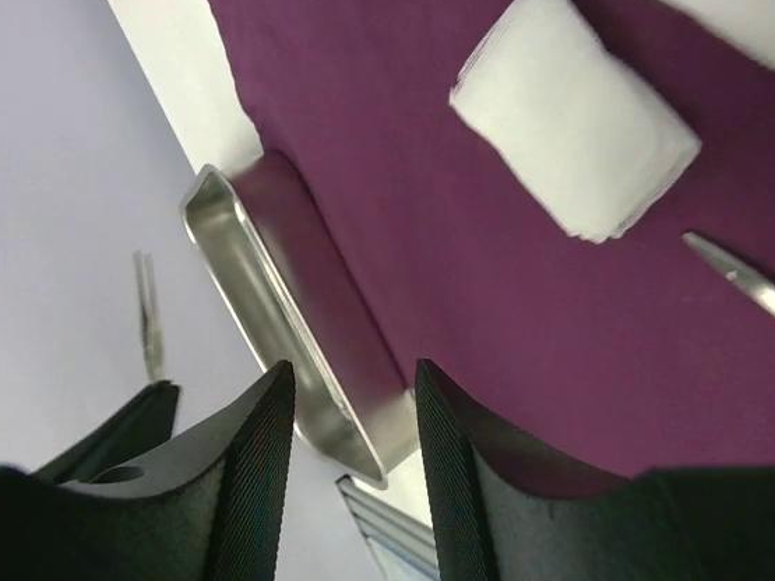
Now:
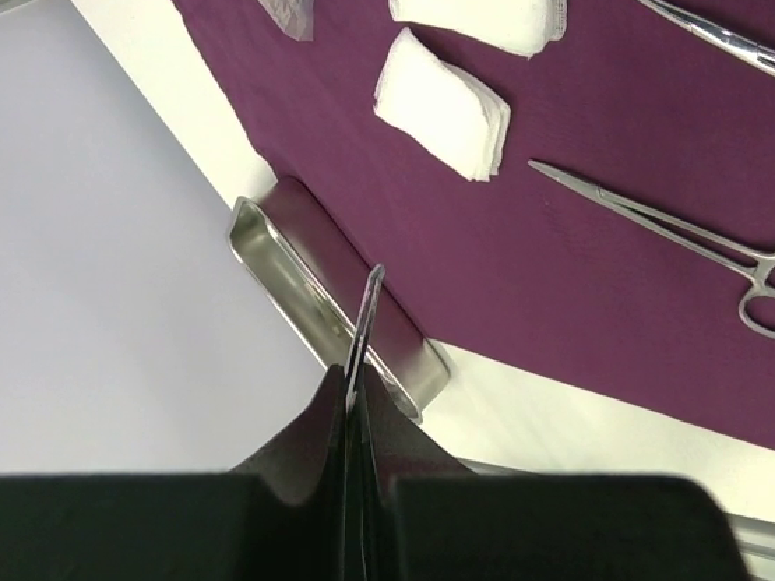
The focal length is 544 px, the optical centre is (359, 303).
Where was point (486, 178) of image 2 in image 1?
[601, 239]
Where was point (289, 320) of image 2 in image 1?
[239, 322]
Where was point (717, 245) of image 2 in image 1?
out of view
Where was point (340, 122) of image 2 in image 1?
[378, 99]
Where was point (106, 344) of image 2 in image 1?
[1, 304]
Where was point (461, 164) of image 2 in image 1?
[567, 209]
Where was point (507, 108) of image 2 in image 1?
[693, 145]
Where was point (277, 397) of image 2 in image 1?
[204, 402]
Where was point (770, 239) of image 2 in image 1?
out of view
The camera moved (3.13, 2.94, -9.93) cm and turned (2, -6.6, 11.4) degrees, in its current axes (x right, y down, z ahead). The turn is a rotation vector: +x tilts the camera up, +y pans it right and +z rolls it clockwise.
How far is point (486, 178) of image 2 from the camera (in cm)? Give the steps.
Match in image 1: (601, 239)
Lens distortion: small
Corrected for the turn = (601, 239) rotated by (-2, 6.6, -11.4) degrees = (662, 199)
Parallax in x = 662 − 486 = 176 px
Pixels from centre = 662 − 359 = 303 px
Depth = (focal length × move right − pixels from centre × move ahead) ÷ parallax = (544 × 3.13 − 303 × (-9.93)) ÷ 176 = (1702.72 − (-3008.79)) ÷ 176 = 4711.51 ÷ 176 = 26.8 cm
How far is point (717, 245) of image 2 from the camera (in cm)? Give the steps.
Match in image 1: out of view, so can't triangulate
Estimated depth ≈ 20.5 cm
